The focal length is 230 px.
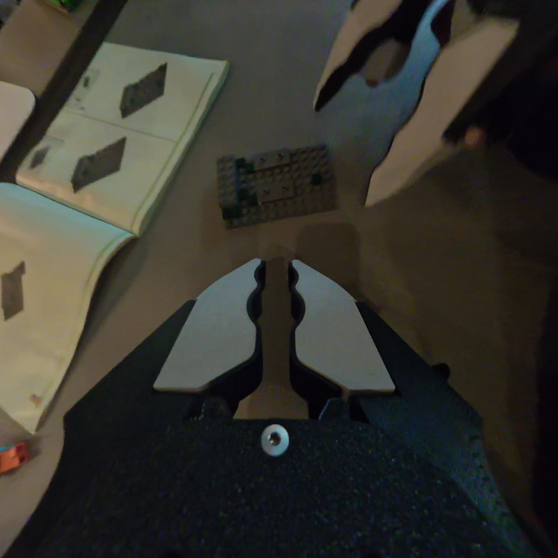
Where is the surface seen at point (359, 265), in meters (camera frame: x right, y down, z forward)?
(0.063, -0.011, 0.182)

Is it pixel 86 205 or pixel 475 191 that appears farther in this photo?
pixel 86 205

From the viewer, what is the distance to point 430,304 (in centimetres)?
16.8

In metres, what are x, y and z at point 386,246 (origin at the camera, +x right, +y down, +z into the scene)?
(0.084, -0.026, 0.181)

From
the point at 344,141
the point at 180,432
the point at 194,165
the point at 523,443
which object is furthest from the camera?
the point at 194,165

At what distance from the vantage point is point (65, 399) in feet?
0.663

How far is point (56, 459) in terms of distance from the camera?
0.193 m

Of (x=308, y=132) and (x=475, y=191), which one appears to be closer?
(x=475, y=191)

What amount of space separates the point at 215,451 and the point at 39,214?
0.295m

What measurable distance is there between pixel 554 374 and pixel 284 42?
13.98 inches

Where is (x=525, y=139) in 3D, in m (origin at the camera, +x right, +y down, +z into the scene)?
(0.177, -0.100, 0.168)

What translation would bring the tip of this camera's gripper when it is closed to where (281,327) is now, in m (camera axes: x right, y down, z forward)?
(0.003, 0.047, 0.039)

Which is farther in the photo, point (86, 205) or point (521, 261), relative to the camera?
point (86, 205)

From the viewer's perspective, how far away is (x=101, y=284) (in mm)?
219

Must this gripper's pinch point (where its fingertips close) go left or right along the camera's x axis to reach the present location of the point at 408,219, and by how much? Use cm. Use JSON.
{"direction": "right", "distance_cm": 10.2}

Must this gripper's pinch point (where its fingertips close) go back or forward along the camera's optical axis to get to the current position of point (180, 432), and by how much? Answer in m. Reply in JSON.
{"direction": "back", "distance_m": 0.094}

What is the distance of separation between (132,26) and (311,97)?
254 mm

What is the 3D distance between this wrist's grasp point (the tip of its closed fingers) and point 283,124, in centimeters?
15.5

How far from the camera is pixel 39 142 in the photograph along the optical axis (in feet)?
0.881

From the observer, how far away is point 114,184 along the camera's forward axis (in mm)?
233

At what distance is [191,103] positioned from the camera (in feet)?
0.782

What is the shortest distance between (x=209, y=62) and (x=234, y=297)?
281mm

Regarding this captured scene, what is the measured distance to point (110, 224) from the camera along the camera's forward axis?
0.224 m

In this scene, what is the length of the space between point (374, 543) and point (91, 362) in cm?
24.8

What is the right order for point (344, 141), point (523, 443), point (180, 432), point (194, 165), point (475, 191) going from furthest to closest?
1. point (194, 165)
2. point (344, 141)
3. point (475, 191)
4. point (523, 443)
5. point (180, 432)

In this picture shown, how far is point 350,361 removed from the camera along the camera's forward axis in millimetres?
71

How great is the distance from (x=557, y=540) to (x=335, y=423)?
0.201 m
